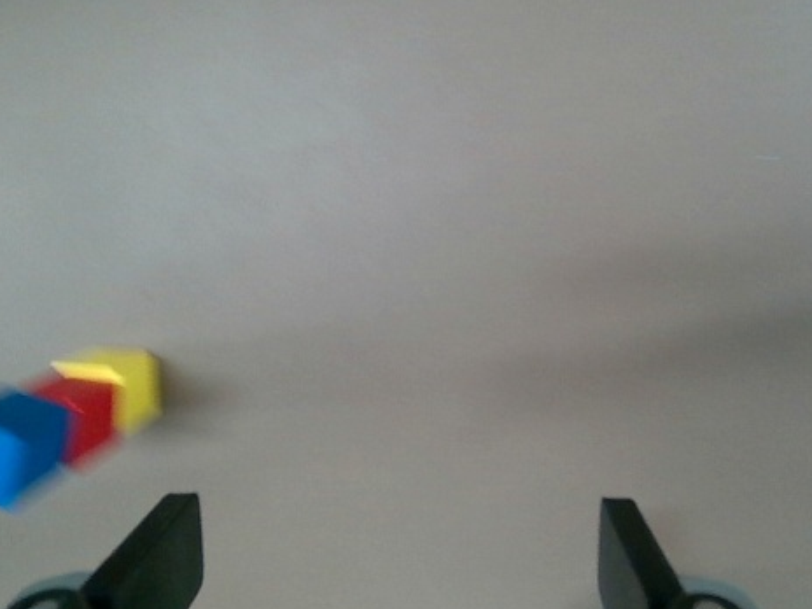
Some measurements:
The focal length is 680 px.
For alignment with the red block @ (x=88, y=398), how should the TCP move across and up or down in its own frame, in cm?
22.9 cm to the left, 5.9 cm down
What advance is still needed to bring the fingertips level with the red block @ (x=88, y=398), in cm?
Around 28.2 cm
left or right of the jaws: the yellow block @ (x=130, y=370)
Left
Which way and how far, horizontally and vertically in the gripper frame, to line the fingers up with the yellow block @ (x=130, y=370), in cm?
22.8 cm to the left, 5.6 cm down
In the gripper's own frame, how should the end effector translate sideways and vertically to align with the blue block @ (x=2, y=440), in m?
0.241 m to the left, 0.062 m down
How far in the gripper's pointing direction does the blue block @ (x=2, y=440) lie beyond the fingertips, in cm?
Around 21.2 cm
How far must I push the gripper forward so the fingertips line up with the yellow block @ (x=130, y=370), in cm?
Around 34.1 cm
